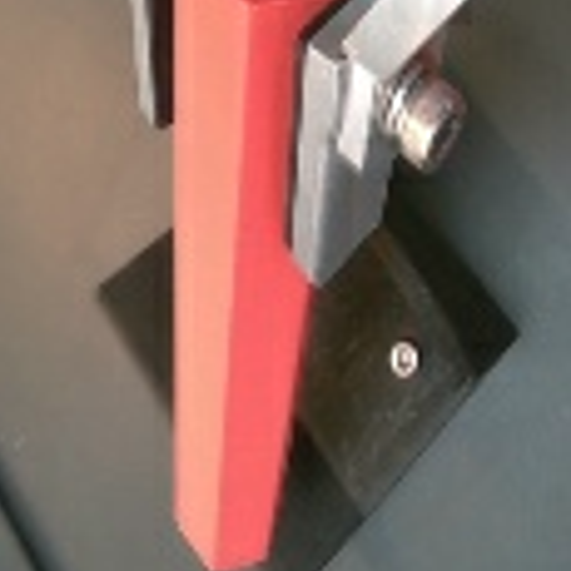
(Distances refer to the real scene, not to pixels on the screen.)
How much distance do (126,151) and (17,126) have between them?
0.066 m

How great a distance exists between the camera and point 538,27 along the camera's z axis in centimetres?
27.0

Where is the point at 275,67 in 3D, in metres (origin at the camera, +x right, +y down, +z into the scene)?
(-0.002, -0.026, 0.123)

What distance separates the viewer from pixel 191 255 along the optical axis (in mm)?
161

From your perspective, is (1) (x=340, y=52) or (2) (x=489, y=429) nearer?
(1) (x=340, y=52)

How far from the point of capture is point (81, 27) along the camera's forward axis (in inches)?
13.72

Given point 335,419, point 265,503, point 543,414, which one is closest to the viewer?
point 265,503

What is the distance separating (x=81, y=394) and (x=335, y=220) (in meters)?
0.256

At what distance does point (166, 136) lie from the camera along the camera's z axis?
1.095 feet

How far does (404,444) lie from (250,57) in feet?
0.627

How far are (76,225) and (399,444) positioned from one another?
16.7 cm

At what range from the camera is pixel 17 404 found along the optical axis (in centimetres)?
37.9

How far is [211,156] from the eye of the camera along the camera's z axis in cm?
13.9

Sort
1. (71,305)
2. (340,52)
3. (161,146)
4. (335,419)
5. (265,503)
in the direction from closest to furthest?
1. (340,52)
2. (265,503)
3. (335,419)
4. (161,146)
5. (71,305)

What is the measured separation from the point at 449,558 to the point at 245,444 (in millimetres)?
129

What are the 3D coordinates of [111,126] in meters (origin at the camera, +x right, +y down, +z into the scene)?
(-0.078, -0.054, 0.345)

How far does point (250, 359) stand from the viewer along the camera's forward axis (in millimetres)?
174

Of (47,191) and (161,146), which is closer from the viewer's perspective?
(161,146)

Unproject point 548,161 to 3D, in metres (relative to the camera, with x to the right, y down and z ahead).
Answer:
(0.089, -0.032, 0.271)

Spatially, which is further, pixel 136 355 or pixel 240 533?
pixel 136 355

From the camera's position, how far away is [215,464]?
0.199 m

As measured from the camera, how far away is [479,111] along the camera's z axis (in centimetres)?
28.0

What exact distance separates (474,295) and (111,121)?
17.1 cm
